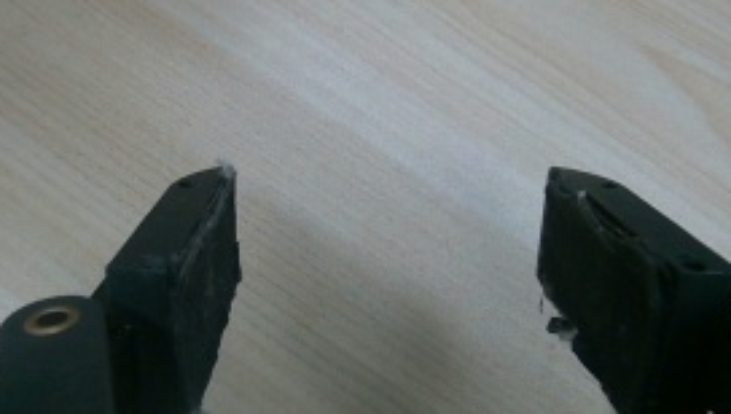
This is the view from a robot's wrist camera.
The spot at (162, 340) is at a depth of 6.8 centimeters.
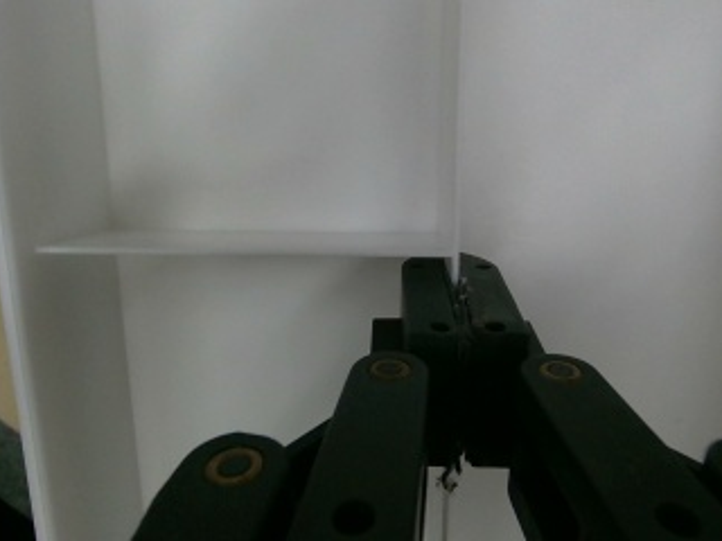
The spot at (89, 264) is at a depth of 13.4 centimeters.
